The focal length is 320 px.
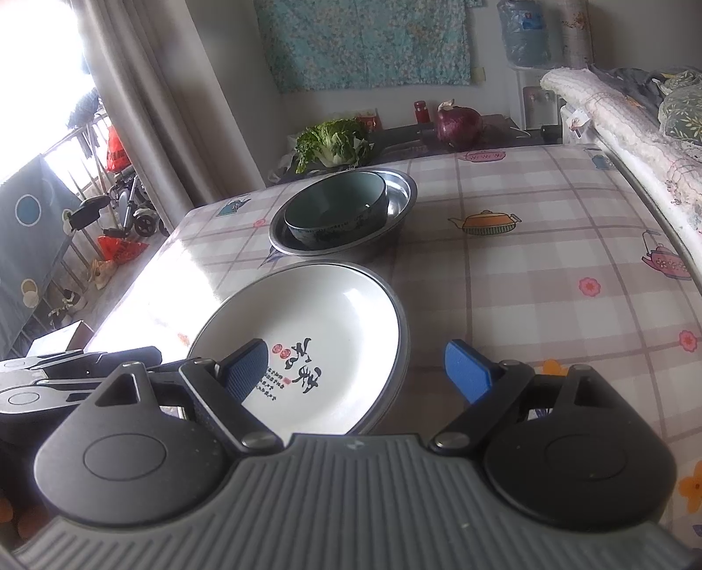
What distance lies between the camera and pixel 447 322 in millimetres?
254

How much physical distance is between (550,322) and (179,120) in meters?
1.74

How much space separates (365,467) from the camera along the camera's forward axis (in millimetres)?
49

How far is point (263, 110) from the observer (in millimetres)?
1778

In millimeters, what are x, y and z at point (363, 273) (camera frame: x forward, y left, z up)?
(268, -7, -6)

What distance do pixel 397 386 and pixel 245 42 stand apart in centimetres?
210.8

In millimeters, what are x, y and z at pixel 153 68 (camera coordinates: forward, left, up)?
(1167, 994, 972)

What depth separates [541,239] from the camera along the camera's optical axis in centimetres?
28.9

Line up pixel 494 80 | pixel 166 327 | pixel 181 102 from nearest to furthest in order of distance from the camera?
pixel 166 327
pixel 181 102
pixel 494 80

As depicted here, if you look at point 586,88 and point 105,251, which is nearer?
point 586,88

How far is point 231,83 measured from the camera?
4.907ft

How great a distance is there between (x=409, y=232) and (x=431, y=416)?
212mm

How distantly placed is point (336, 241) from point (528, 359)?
0.653ft

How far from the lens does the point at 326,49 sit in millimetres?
1683

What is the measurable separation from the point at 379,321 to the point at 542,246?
0.585 feet

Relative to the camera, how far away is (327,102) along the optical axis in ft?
6.38

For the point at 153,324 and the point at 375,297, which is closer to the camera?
the point at 375,297

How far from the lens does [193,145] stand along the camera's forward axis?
1481 mm

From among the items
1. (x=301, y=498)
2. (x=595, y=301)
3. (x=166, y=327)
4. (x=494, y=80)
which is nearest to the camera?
(x=301, y=498)

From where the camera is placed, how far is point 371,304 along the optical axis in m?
0.26

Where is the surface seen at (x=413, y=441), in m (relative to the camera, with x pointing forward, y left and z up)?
(0.056, -0.011, -0.034)

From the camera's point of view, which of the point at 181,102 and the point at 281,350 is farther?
the point at 181,102

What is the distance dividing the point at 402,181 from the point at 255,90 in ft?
5.81
